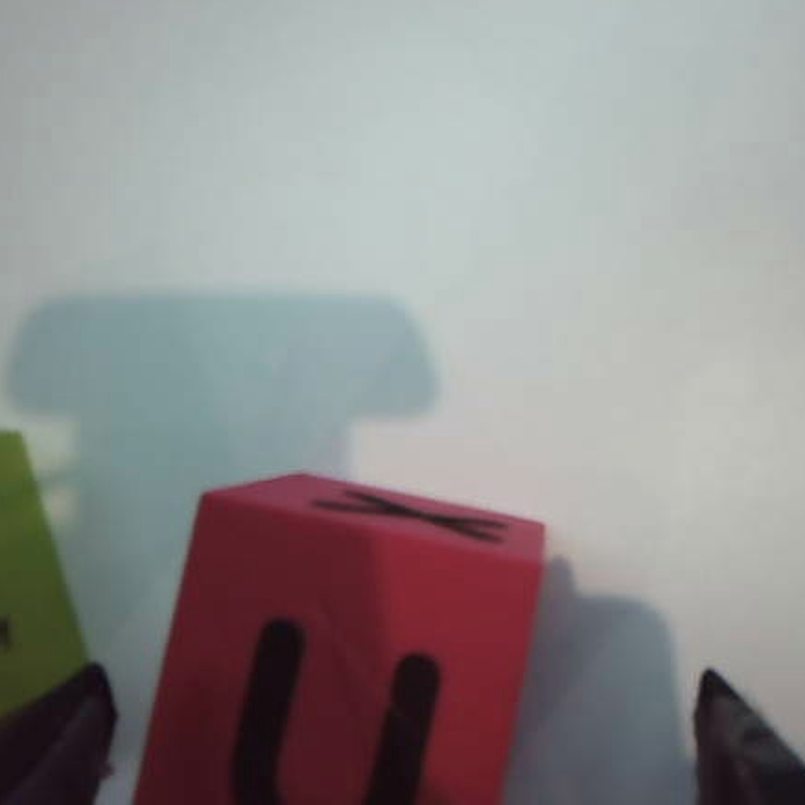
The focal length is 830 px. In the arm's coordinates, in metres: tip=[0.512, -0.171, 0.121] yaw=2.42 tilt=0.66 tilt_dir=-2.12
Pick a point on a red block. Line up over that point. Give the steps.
Red block: at (347, 649)
Where the gripper would land: (421, 673)
Gap right in the picture ~ -0.010 m
Gap up in the picture ~ 0.003 m
Picture right, in the arm's axes = (cos(yaw), sin(yaw)) = (cos(2.42), sin(2.42)) = (-0.751, 0.661)
Picture up, in the arm's axes = (-sin(yaw), cos(yaw)) = (-0.661, -0.751)
Move = gap right * picture right + gap up * picture up = -0.010 * (-0.751, 0.661) + 0.003 * (-0.661, -0.751) = (0.006, -0.009) m
New position = tip + move = (0.512, -0.171) + (0.006, -0.009) = (0.518, -0.180) m
Distance to move = sqrt(0.006**2 + (-0.009)**2) = 0.011 m
Lined up already (within 0.02 m)? 0.011 < 0.02, so yes
